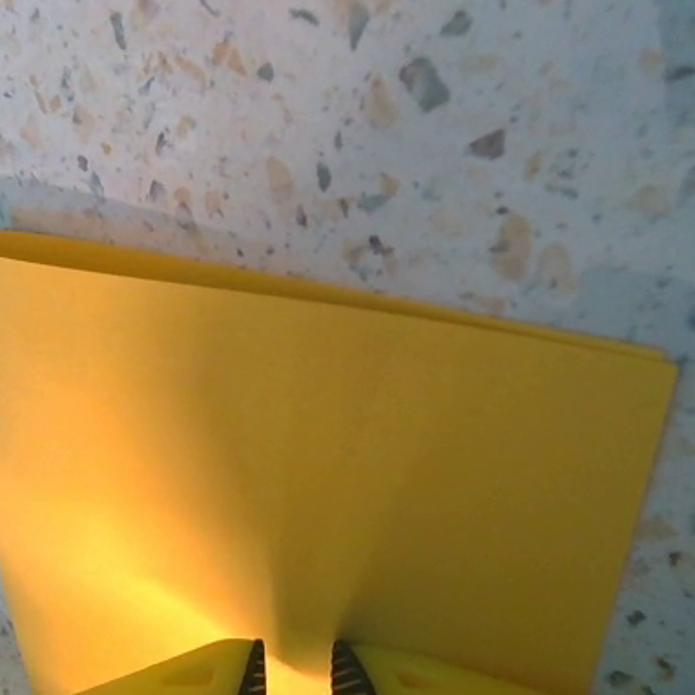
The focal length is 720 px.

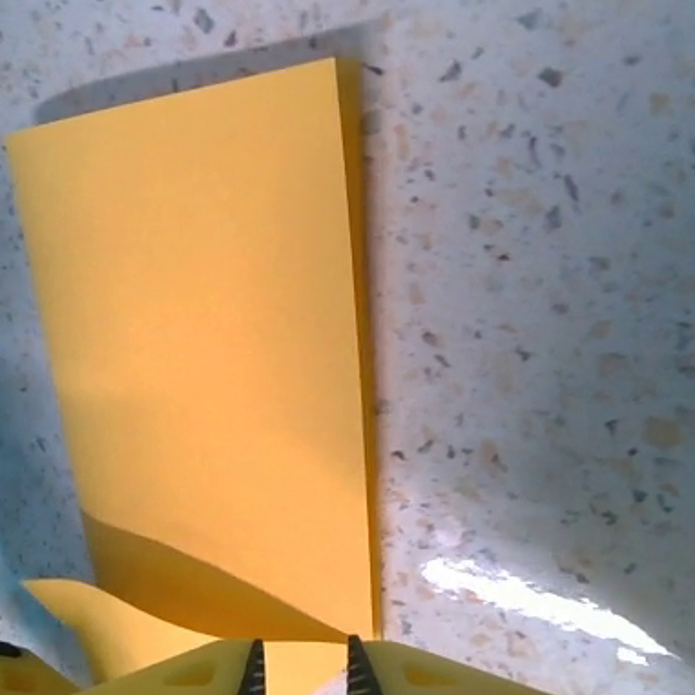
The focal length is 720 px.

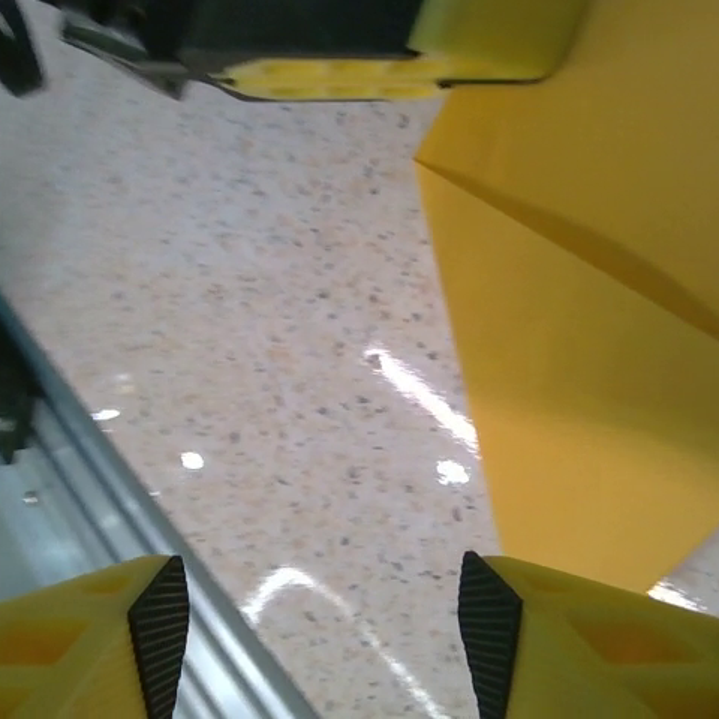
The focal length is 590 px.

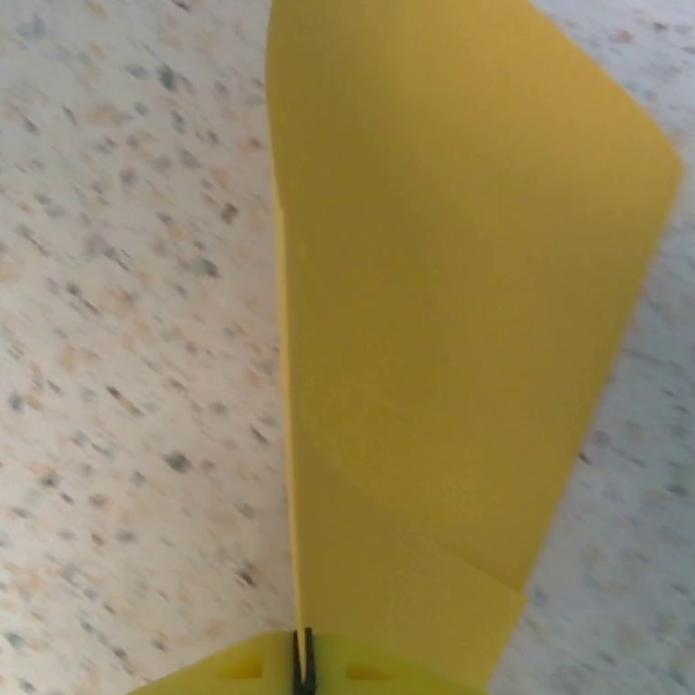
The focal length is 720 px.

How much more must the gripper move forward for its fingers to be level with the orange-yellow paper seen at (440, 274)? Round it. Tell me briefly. Something like 7 centimeters.
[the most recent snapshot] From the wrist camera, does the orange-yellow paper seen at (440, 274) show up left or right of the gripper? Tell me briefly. For the orange-yellow paper seen at (440, 274), it's right.
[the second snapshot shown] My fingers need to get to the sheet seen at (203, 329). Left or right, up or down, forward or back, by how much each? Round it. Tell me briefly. 2 centimeters left, 3 centimeters up and 6 centimeters forward to reach the sheet seen at (203, 329).
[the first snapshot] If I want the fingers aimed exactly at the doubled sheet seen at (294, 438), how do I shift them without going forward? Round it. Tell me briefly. The offset is 0 centimeters left and 3 centimeters up.
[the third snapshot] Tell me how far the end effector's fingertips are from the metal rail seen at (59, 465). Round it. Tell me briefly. About 29 centimeters straight-line.
